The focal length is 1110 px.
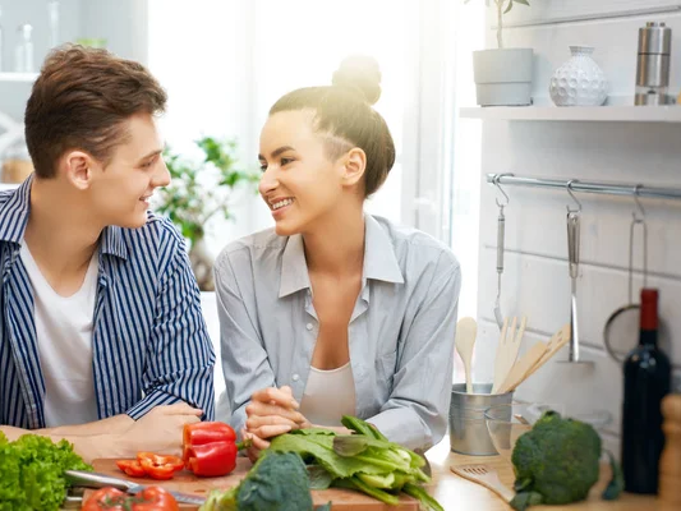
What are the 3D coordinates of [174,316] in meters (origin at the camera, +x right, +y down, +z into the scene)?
(-0.36, 0.13, 2.40)

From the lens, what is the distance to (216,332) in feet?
15.2

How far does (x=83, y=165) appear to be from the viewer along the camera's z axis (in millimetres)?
2236

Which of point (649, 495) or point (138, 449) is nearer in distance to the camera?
point (649, 495)

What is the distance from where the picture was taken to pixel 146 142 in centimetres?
225

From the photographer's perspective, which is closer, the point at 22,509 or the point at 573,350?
the point at 22,509

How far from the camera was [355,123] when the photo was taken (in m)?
2.36

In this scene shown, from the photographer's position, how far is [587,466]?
1744 millimetres

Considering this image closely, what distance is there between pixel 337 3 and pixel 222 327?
190cm

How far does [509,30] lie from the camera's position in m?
2.54

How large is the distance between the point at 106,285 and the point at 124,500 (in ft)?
2.42

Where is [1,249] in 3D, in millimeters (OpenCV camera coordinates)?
(-695, -12, 2280)

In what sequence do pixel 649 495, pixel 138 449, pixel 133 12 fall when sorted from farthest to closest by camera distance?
pixel 133 12, pixel 138 449, pixel 649 495

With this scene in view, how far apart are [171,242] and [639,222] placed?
1.01m

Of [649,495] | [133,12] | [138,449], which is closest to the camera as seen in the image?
[649,495]

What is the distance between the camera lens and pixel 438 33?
3.23m

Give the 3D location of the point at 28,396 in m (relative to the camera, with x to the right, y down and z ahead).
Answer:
(-0.65, 0.30, 2.33)

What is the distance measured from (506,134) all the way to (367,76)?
352 millimetres

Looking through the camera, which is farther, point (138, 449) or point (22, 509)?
point (138, 449)

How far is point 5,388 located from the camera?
92.0 inches

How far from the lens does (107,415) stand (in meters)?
2.39

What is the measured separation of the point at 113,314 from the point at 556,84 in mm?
1029

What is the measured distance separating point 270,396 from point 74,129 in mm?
670
